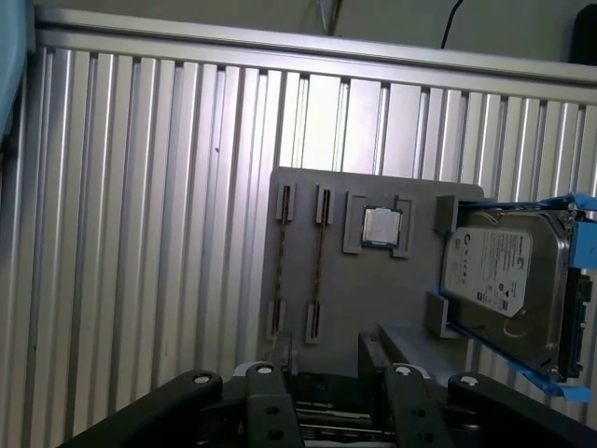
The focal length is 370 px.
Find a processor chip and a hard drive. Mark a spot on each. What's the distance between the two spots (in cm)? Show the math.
Processor chip: at (382, 221), depth ≈ 34.0 cm
Hard drive: at (510, 282), depth ≈ 25.1 cm
Difference across the image ≈ 8.1 cm
Depth difference = 34.0 − 25.1 = 8.9 cm
Total distance = √(difference across the image² + depth difference²) = √(8.1² + 8.9²) = 12.0 cm
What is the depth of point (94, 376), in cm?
35.9
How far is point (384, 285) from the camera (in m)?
0.354
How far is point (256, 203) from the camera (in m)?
0.355
